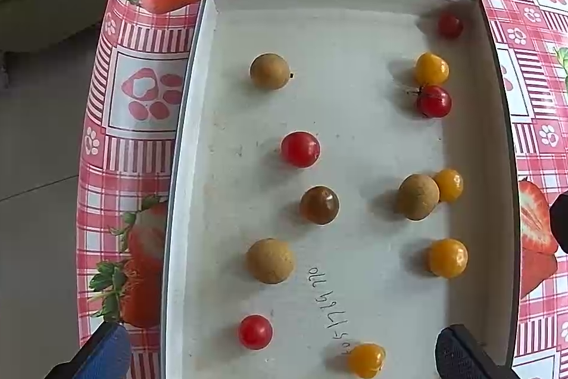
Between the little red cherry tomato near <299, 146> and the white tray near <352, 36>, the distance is 0.11 meters.
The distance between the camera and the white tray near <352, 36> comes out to 0.25 meters.
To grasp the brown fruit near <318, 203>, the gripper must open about 0.02 meters.
